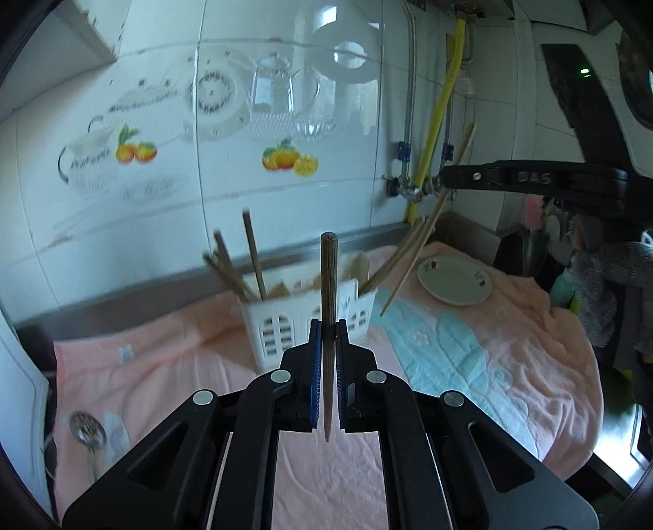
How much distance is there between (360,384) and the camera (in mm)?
79

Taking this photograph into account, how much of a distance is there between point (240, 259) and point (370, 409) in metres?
0.39

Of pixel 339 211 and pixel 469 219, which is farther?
pixel 469 219

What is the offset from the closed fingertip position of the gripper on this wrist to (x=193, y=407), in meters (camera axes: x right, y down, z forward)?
(-0.040, 0.008, -0.072)

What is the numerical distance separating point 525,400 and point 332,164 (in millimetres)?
533

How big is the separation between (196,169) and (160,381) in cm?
32.7

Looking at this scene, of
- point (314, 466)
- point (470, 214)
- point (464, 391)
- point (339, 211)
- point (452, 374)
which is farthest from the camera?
point (470, 214)

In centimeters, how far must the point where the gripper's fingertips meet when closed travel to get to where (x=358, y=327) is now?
26.4

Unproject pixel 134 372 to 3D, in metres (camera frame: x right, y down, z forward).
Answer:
(-0.317, 0.178, 0.287)

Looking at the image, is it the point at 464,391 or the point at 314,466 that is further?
the point at 464,391

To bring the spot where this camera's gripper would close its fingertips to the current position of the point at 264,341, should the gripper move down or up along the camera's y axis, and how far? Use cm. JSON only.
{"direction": "down", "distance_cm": 6.5}

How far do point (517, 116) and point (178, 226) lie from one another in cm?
77.3

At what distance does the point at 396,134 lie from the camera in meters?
0.47

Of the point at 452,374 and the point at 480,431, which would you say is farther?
the point at 452,374

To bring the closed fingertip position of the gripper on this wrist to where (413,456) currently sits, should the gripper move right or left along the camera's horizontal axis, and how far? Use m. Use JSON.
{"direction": "right", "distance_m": 0.020}

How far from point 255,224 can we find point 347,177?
19.2 centimetres

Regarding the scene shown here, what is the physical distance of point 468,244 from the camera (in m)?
0.65

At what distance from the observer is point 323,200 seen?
45.4cm

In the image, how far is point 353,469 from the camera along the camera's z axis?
0.730 feet

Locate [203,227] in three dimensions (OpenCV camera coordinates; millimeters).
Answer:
(-196, -57, 357)

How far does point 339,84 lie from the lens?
0.35 m

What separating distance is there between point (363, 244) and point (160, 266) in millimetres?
393

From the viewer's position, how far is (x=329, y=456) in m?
0.24

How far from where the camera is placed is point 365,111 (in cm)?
40.5

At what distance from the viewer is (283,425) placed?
0.211ft

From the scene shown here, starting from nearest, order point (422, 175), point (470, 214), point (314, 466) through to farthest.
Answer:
point (314, 466)
point (422, 175)
point (470, 214)

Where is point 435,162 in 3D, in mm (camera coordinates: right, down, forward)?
(253, -241, 527)
